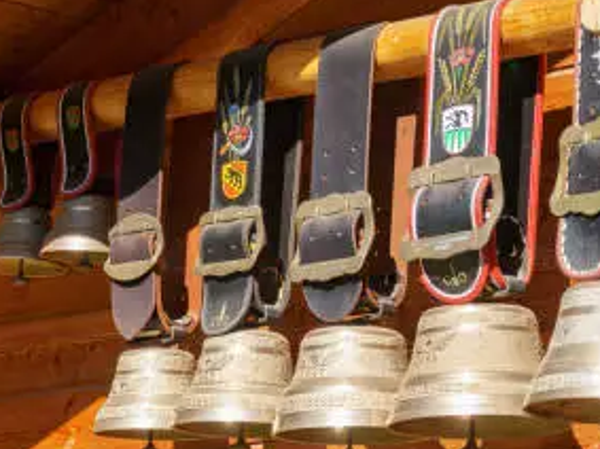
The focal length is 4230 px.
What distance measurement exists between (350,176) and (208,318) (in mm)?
577

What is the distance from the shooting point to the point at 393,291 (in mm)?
10267

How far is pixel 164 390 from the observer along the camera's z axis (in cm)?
1084

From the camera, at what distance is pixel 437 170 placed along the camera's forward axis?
9.96 m

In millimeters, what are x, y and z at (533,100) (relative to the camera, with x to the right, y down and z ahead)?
(563, -299, 10198)

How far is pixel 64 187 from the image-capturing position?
11317 millimetres

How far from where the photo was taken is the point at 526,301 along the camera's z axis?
10.7 metres

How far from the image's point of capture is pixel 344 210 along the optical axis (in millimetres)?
10270

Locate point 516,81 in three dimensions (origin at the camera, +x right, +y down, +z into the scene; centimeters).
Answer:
(52, -35, 1024)

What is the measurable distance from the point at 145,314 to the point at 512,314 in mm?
1423

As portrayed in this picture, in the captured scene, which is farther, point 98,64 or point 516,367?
point 98,64

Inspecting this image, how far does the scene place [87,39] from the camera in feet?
38.7

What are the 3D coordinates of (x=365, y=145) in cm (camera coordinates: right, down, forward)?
(16, -19, 1036)

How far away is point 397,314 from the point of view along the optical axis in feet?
36.2

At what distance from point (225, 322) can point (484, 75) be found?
1043 millimetres

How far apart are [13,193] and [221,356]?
1.16 metres

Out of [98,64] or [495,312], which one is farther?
[98,64]

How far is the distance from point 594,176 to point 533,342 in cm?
44

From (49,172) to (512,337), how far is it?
2.15 meters

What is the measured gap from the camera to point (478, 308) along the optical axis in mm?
9821
